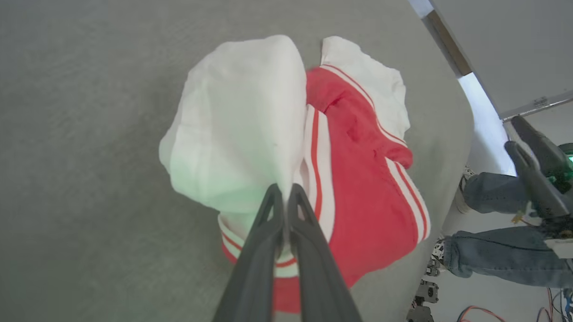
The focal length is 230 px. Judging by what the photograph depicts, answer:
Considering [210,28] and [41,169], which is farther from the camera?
[210,28]

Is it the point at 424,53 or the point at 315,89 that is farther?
the point at 424,53

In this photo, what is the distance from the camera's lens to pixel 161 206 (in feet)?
0.542

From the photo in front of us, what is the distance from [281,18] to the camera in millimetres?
268

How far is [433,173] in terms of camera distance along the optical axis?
1.134 feet

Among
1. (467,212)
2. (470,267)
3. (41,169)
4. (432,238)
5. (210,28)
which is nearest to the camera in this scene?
(41,169)

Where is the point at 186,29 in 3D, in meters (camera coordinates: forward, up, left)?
(0.211, 0.124, 0.094)

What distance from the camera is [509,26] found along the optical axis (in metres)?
1.133

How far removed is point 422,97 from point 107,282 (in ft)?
1.488

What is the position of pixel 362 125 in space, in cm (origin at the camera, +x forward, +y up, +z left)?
(22.7, 3.6, -7.5)

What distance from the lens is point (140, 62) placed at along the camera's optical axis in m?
0.184

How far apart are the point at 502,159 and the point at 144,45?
1924 mm

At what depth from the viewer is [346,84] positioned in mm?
240

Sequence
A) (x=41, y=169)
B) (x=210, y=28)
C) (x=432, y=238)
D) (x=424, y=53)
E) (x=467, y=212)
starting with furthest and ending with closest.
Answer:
(x=467, y=212) > (x=424, y=53) > (x=432, y=238) > (x=210, y=28) > (x=41, y=169)

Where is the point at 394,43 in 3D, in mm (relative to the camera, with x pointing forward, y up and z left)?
(378, 200, -184)

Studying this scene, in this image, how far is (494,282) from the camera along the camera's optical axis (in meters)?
1.025

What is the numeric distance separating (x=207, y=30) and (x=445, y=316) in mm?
1161

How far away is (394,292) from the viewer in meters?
0.268

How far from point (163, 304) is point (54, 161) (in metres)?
0.118

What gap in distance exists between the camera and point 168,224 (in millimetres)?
165

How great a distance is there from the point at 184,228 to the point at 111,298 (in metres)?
0.058

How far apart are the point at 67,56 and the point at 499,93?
1.913 meters

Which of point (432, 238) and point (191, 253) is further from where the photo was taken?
point (432, 238)
